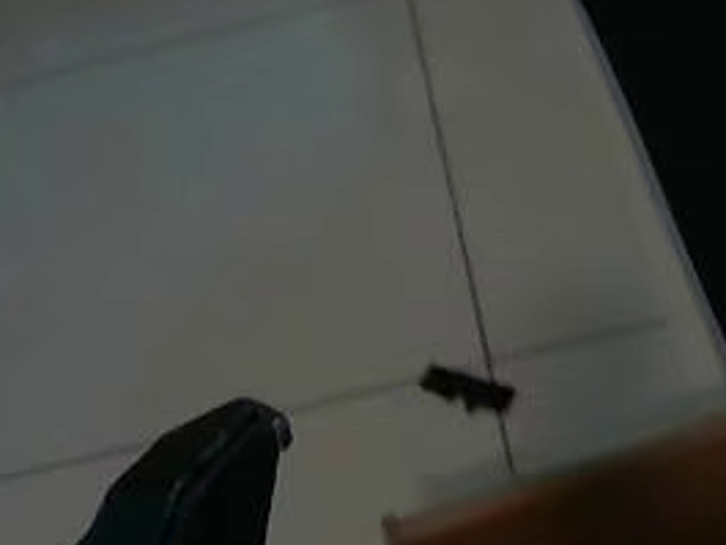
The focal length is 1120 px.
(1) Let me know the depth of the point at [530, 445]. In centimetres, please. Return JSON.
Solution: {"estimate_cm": 87.4}
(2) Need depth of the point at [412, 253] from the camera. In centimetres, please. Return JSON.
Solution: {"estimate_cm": 101.7}
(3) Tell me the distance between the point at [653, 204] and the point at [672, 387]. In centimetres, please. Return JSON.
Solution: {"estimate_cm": 18.8}
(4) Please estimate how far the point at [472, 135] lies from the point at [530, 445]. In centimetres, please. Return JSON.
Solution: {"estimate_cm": 34.2}
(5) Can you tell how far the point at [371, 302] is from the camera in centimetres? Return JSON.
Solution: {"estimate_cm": 99.6}
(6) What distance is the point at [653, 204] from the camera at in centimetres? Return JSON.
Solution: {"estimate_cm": 97.5}
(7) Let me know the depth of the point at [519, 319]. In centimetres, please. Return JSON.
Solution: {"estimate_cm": 94.5}
